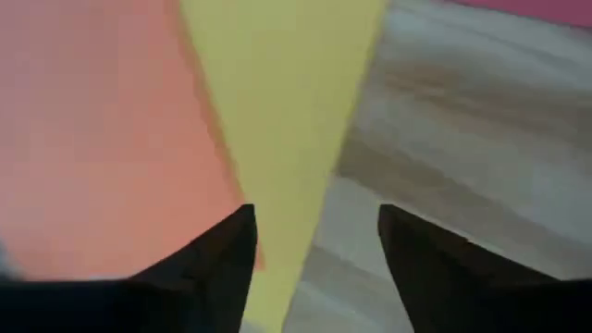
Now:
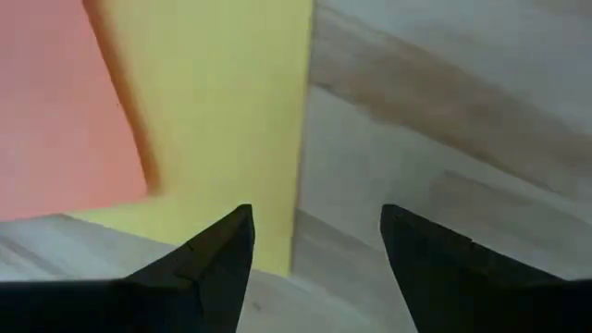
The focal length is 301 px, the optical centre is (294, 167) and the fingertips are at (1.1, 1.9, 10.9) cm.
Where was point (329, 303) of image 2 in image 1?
[349, 318]
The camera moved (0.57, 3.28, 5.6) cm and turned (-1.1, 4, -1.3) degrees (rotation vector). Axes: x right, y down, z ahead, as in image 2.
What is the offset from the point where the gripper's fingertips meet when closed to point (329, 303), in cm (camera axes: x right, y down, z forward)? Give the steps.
Same point in image 1: (349, 318)
Lens distortion: small
Corrected for the turn = (349, 318) rotated by (1.1, -4, 1.3) degrees = (324, 310)
Disparity in y = 310 − 303 = 7 px, too small to triangulate
Depth by eye ≈ 12.3 cm
Right of the camera = (x − centre x) × depth ÷ focal length = (329 − 294) × 12.3 ÷ 301 = 1.4 cm
Down from the camera = (y − centre y) × depth ÷ focal length = (303 − 167) × 12.3 ÷ 301 = 5.6 cm
From the fingertips = (right, down, depth) − fingertips = (1.4, 5.6, 12.3) − (1.1, 1.9, 10.9) = (0.3, 3.7, 1.4) cm
Would closing now pinch that exact spot? no
